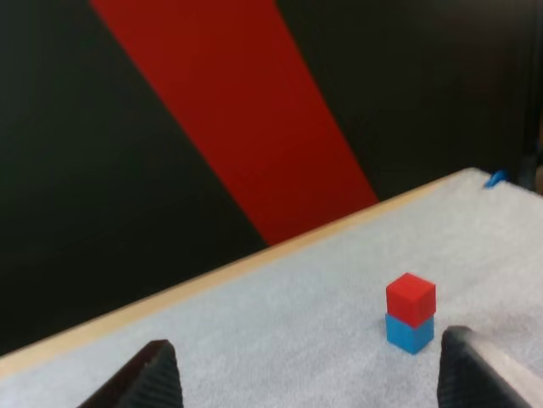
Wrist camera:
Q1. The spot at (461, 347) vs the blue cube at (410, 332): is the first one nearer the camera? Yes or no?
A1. Yes

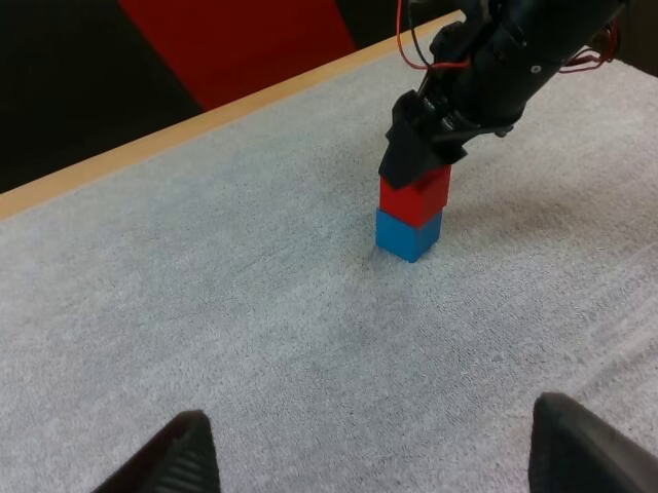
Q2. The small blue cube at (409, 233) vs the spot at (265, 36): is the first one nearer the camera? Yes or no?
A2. Yes

